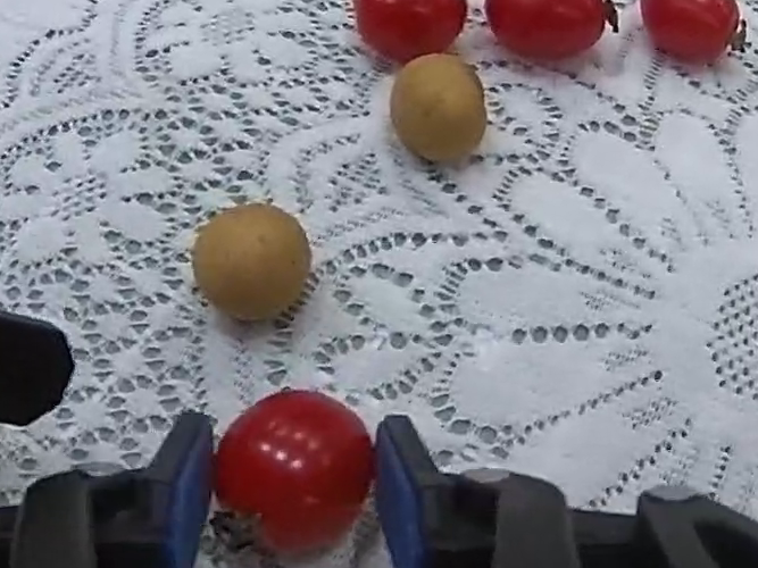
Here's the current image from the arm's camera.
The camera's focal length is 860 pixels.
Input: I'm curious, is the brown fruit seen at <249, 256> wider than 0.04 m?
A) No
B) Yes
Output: A
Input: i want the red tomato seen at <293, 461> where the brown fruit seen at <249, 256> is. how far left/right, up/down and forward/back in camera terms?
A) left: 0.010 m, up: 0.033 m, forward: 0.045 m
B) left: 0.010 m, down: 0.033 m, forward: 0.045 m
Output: A
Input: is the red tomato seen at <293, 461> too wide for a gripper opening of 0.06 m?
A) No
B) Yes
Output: A
